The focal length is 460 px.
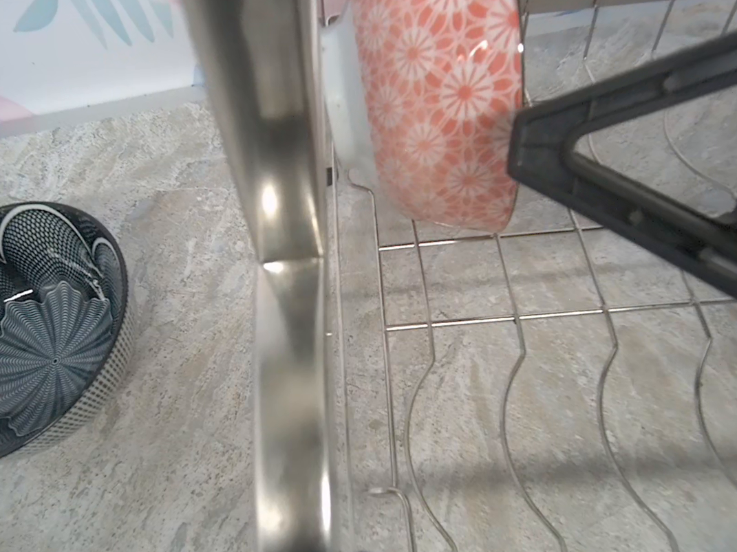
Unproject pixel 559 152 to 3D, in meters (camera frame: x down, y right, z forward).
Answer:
(-0.027, 0.045, 0.118)

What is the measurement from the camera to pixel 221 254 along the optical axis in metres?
0.264

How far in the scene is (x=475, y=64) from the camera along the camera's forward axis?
134mm

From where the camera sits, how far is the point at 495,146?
14.3 centimetres

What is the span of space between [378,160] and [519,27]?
0.178ft

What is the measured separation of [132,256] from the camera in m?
0.264

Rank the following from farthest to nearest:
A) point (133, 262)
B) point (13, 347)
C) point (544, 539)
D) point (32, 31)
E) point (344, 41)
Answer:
point (32, 31) → point (133, 262) → point (13, 347) → point (544, 539) → point (344, 41)

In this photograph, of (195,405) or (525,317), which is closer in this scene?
(195,405)

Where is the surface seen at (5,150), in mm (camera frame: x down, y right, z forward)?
(-82, -256, 308)

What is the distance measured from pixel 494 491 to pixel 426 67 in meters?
0.161

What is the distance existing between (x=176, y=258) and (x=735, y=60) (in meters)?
0.247

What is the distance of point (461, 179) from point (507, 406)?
11.6cm

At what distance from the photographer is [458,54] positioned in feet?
0.443

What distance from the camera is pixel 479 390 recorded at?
225mm

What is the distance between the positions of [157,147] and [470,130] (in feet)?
0.796

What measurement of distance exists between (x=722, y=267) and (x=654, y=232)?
0.014 metres

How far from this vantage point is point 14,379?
0.210 m

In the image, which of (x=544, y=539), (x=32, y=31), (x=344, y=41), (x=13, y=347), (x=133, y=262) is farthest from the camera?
(x=32, y=31)

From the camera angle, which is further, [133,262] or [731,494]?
[133,262]

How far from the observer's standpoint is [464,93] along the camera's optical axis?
13.8cm

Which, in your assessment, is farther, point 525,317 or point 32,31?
point 32,31

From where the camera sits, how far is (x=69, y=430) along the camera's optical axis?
170 millimetres

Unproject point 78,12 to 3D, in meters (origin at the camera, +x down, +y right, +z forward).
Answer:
(-0.167, -0.198, 0.308)
